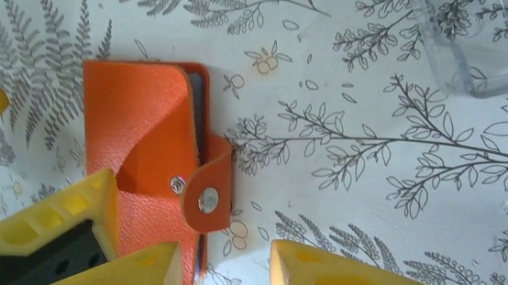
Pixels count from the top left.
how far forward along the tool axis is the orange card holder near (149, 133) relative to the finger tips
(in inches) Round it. approx. 3in
